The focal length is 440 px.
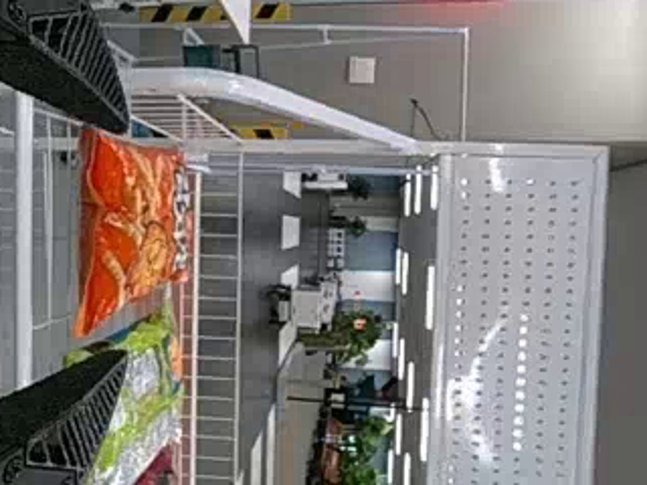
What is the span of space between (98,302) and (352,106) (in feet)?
6.505

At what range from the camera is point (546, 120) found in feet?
6.779

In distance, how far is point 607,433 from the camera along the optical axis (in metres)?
2.650

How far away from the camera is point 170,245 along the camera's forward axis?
43.9 cm

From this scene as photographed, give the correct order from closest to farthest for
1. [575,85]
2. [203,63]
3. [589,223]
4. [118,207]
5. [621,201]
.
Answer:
[118,207] < [589,223] < [203,63] < [575,85] < [621,201]

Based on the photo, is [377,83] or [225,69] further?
[377,83]

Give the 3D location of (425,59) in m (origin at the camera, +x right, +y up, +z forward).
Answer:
(0.485, 0.876, 2.109)

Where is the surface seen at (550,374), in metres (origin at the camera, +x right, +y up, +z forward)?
(0.276, -0.161, 0.545)

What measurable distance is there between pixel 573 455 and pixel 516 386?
11.5 centimetres

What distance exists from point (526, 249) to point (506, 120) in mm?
1766

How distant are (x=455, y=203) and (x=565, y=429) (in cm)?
31.2

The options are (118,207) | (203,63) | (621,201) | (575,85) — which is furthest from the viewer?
(621,201)

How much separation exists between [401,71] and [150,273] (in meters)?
1.989

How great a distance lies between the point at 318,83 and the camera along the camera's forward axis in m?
2.163

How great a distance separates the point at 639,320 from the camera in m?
2.391

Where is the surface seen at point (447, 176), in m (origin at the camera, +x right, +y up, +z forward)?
(0.148, 0.079, 0.533)

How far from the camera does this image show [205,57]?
1.661 metres

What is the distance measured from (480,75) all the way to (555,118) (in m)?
0.394

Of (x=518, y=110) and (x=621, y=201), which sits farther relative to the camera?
(x=621, y=201)

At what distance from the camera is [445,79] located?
2.108 meters

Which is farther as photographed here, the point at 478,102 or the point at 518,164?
the point at 478,102

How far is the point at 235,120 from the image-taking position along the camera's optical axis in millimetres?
2216

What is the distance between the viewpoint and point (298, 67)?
2168mm
